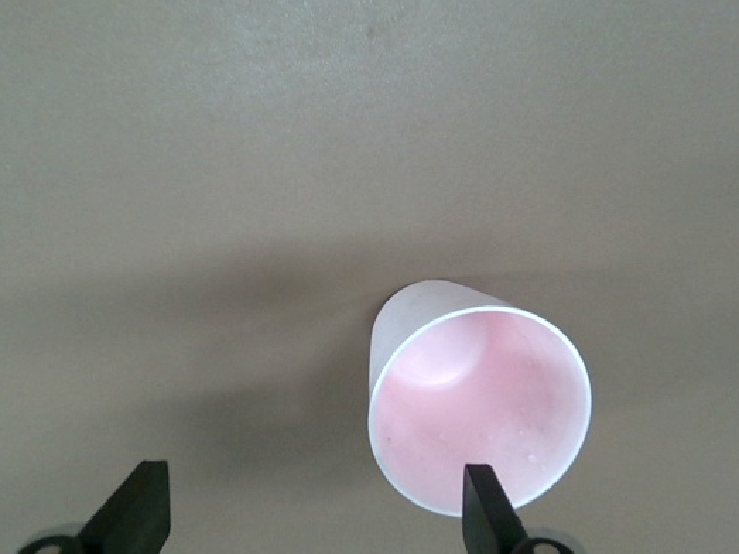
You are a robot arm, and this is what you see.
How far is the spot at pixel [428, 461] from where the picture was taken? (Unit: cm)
20.4
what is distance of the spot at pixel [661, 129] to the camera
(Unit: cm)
24.9
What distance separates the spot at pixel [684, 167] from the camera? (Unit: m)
0.255
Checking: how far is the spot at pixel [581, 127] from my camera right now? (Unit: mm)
245
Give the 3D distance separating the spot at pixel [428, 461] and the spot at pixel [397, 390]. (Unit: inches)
1.8
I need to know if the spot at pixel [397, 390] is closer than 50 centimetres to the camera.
yes
